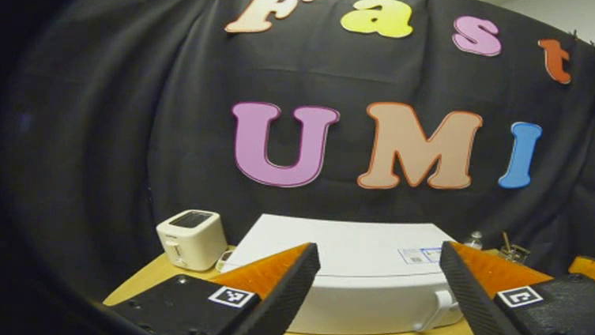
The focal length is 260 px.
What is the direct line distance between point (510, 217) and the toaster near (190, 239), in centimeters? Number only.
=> 89.4
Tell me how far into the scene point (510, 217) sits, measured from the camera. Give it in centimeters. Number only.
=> 54.4
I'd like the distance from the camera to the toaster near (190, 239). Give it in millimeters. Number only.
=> 569
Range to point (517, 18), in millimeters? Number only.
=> 466
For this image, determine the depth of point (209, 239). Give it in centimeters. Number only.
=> 64.9
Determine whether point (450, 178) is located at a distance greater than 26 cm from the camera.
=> yes
